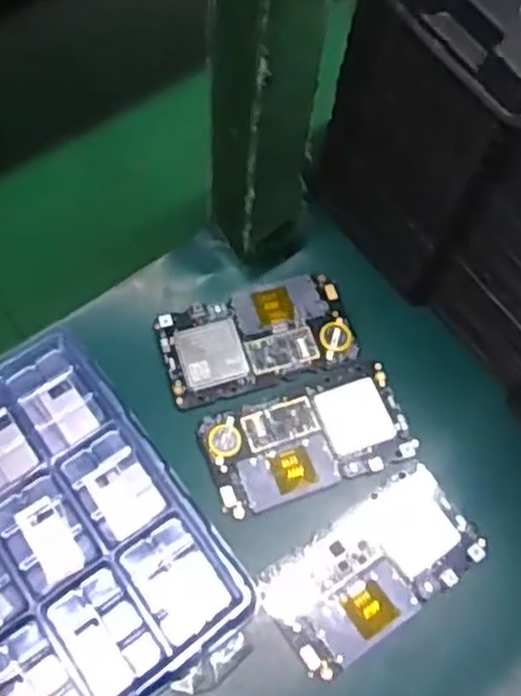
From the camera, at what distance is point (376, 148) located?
0.48 metres

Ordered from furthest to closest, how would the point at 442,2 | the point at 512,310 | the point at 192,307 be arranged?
the point at 192,307 → the point at 512,310 → the point at 442,2

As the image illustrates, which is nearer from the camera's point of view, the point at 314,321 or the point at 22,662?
the point at 22,662

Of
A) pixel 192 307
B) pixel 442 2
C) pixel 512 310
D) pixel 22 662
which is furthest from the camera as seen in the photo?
pixel 192 307

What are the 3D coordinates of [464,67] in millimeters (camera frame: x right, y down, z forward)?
(98, -135, 379)

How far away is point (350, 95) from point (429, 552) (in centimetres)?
27.6

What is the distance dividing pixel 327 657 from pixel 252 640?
0.04 meters

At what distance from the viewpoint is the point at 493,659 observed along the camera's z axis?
46.2 cm

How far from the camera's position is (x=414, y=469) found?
49.4 cm

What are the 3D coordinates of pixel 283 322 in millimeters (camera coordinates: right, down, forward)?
(15, -18, 528)

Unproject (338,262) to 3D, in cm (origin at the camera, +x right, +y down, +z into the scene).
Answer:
(5.4, -6.0, 55.1)

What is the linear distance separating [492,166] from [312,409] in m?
0.18

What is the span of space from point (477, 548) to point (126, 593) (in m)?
0.20

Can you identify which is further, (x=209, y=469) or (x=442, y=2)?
(x=209, y=469)

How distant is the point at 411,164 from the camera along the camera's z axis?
18.49 inches

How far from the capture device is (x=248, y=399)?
0.51 meters

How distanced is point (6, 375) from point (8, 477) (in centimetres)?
6.2

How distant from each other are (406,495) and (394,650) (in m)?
0.09

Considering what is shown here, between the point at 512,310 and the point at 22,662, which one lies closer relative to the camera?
the point at 22,662

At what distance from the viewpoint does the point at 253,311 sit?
0.53 metres

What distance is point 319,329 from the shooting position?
0.53 metres

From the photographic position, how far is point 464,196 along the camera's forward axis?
0.45 meters

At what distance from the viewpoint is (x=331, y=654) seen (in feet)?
1.49
